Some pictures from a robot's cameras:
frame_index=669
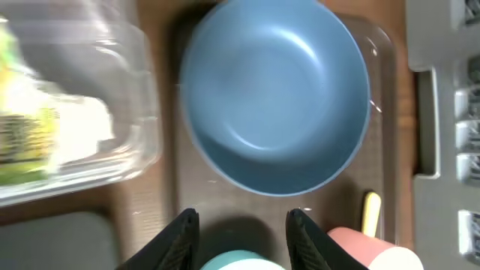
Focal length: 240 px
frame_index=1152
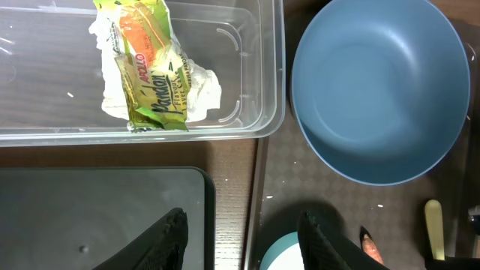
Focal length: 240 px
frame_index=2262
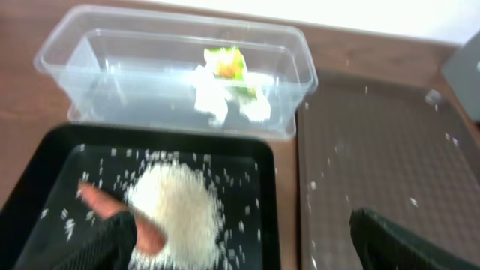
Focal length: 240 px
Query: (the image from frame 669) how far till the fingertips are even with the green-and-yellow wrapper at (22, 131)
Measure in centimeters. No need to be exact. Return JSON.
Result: {"answer_cm": 8}
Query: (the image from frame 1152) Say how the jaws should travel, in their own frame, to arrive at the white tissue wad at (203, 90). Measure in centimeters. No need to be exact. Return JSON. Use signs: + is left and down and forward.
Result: {"left_cm": 4, "down_cm": -1, "forward_cm": 16}
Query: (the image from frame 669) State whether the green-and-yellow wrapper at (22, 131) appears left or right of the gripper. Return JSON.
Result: {"answer": "left"}
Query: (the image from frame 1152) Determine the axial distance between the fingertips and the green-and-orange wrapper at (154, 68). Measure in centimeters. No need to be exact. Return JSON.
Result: {"answer_cm": 14}
